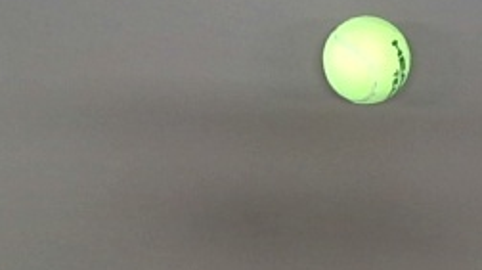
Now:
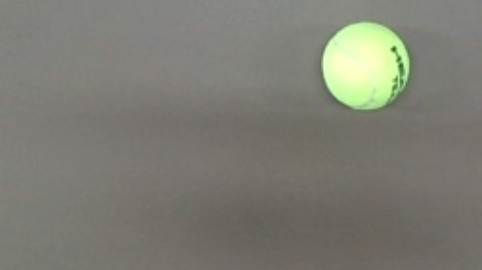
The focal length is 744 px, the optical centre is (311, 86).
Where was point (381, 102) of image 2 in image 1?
[382, 96]
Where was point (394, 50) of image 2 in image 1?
[395, 44]
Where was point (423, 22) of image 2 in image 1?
[424, 16]
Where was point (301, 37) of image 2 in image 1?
[302, 31]
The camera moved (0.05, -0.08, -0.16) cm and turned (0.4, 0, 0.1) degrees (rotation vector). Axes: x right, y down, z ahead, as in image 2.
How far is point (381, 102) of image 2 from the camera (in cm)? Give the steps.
In image 1: (382, 96)
Lens distortion: small
Corrected for the turn = (382, 96) rotated by (-0.4, 0, -0.1) degrees = (382, 101)
Disparity in x = 382 - 381 = 1 px, too small to triangulate
Estimated depth ≈ 55.8 cm
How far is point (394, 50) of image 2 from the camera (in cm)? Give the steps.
In image 1: (395, 44)
Lens distortion: small
Corrected for the turn = (395, 44) rotated by (-0.4, 0, -0.1) degrees = (395, 49)
Disparity in x = 395 - 394 = 1 px, too small to triangulate
Estimated depth ≈ 55.3 cm
